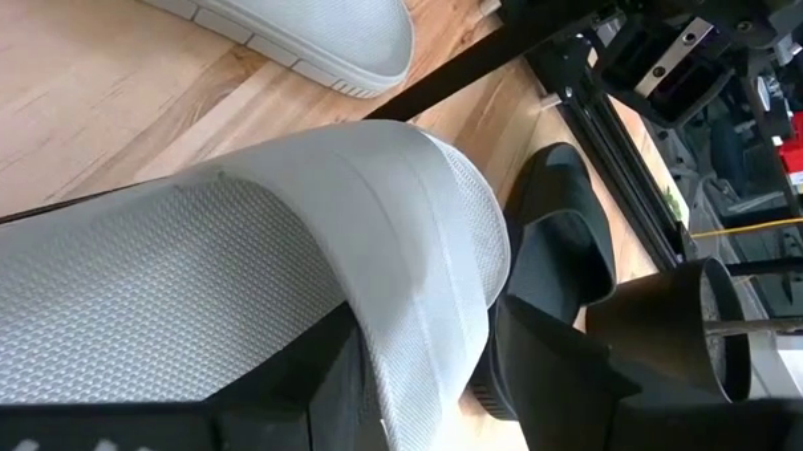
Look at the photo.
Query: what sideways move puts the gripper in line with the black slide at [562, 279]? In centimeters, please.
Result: Right by 12 cm
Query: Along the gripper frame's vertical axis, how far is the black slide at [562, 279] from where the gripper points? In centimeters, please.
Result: Down by 9 cm
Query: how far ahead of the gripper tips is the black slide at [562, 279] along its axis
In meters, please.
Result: 0.21 m
